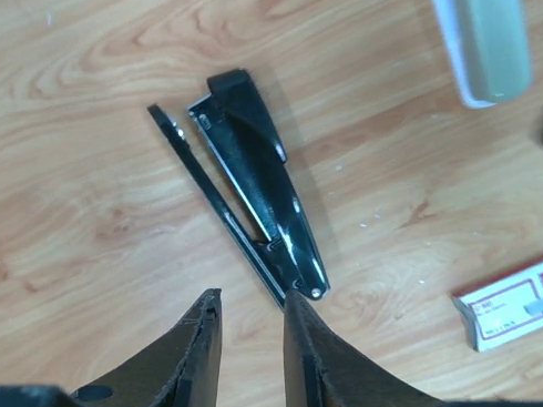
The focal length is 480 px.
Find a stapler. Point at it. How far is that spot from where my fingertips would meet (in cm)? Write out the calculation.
Where the fingertips would meet: pixel (251, 298), depth ~ 14.9 cm
Stapler: pixel (228, 114), depth ~ 28.0 cm
Ahead = object depth - fingertip depth = 28.0 - 14.9 = 13.1 cm
Right of the fingertips ~ -1.4 cm
Down from the fingertips ~ -9.1 cm
Distance = sqrt(ahead**2 + right**2 + down**2) = sqrt(13.1**2 + (-1.4)**2 + (-9.1)**2) = 16.0 cm
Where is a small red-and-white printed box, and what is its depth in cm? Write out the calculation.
Pixel: (522, 301)
Opposite edges: (504, 274), (528, 332)
Span in pixels = sqrt((528 - 504)**2 + (332 - 274)**2) = 63 px
Actual span ~ 4.1 cm
Distance from the camera = focal length * actual span / span in pixels = 480 * 4.1 / 63 = 31.2 cm
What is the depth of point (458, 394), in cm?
32.1
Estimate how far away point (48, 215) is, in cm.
31.3
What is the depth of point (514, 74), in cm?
26.4
